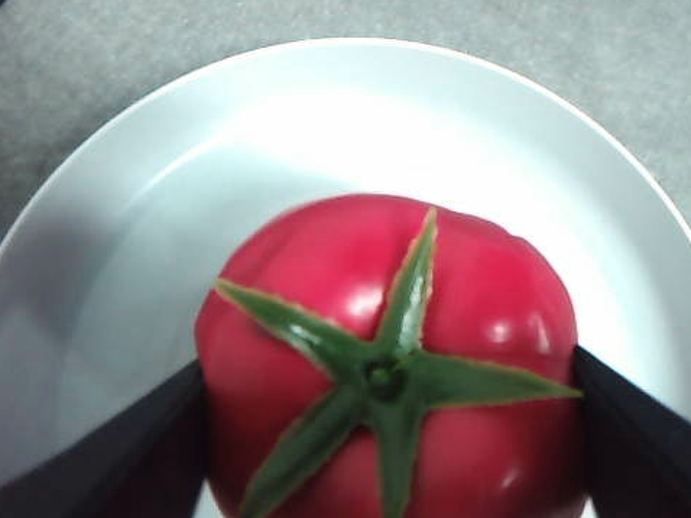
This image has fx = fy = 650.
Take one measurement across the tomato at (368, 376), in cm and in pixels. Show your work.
Actual size ≈ 5.9 cm
Edge pixels: (204, 376), (571, 376)
Size in pixels = 571 - 204 = 367 px
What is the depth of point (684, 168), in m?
0.203
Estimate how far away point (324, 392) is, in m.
0.092
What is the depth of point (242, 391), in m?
0.099
